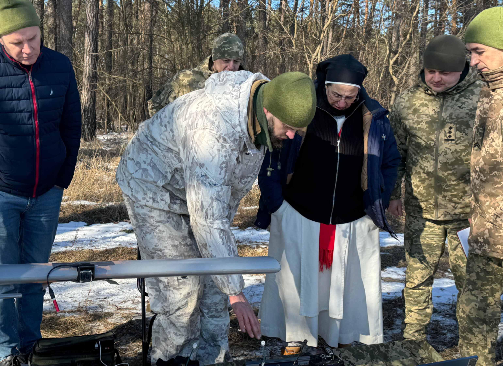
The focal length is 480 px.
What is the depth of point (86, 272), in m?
1.49
